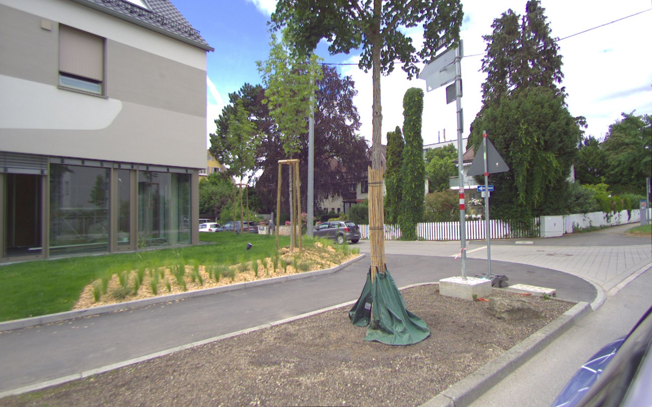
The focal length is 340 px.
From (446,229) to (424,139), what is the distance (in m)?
5.60

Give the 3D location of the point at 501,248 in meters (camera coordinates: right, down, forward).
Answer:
(7.76, 2.02, 14.51)

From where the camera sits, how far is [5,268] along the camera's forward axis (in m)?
7.05

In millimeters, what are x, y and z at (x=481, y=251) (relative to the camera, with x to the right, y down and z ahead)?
(6524, 2028, 13794)

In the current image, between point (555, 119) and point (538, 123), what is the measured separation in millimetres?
1181

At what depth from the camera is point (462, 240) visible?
1879 centimetres

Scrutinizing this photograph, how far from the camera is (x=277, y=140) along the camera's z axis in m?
35.0

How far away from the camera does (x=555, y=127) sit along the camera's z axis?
54.9 feet

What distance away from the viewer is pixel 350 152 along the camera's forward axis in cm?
3682

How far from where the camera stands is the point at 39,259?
8.57 metres

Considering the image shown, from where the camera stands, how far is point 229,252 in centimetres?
834

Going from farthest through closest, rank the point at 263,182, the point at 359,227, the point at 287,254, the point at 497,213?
the point at 263,182
the point at 359,227
the point at 497,213
the point at 287,254

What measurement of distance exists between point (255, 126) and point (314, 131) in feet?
9.18

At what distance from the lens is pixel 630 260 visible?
31.6 feet

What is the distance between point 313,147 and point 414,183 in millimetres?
7337

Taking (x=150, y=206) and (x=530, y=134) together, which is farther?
(x=530, y=134)

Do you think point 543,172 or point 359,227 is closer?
point 543,172

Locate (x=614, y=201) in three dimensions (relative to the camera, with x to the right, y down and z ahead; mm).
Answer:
(20182, 150, 23267)

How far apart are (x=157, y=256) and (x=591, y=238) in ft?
62.0

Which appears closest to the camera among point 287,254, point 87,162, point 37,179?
point 287,254

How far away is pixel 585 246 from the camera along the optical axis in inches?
555

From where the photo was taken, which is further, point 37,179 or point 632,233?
point 632,233

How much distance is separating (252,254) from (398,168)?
15.2 m
